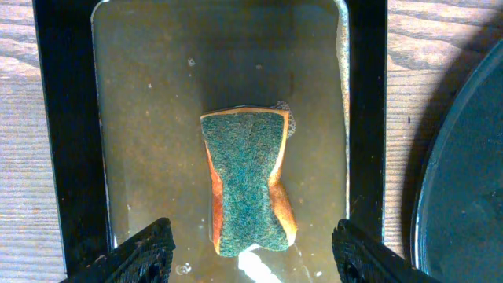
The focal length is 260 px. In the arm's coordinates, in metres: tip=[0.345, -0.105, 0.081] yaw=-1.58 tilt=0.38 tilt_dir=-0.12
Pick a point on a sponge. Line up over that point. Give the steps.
Sponge: at (247, 181)
Spot straight below the gripper: (247, 192)
Error right in the image ~ 0.000 m
Error up in the image ~ 0.006 m
Image right, in the arm's axes = (cos(yaw), sin(yaw)) = (cos(-1.58), sin(-1.58)) = (-0.009, -1.000)
Image up, in the arm's axes = (-sin(yaw), cos(yaw)) = (1.000, -0.009)
Move = error right * image right + error up * image up = 0.000 * (-0.009, -1.000) + 0.006 * (1.000, -0.009) = (0.006, 0.000) m
New position = tip + move = (0.345, -0.105) + (0.006, 0.000) = (0.351, -0.105) m
Distance to move = sqrt(0.006**2 + 0.000**2) = 0.006 m
Lined up to begin with (within 0.02 m)? 0.006 < 0.02, so yes
